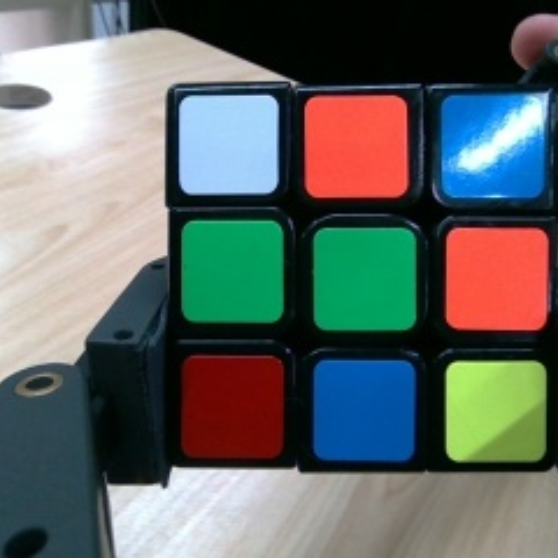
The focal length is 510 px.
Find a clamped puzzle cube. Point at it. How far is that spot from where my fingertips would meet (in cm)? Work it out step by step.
Where the fingertips would meet: pixel (337, 288), depth: about 11.2 cm
Clamped puzzle cube: pixel (359, 196), depth: about 7.5 cm
Ahead = object depth - fingertip depth = 7.5 - 11.2 = -3.7 cm
Right of the fingertips: about 0.0 cm
Down from the fingertips: about -1.4 cm
Total distance = sqrt(ahead^2 + right^2 + down^2) = sqrt((-3.7)^2 + 0.0^2 + (-1.4)^2) = 4.0 cm
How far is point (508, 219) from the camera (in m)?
0.075
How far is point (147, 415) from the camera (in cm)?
7.1
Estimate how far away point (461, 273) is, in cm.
7.5
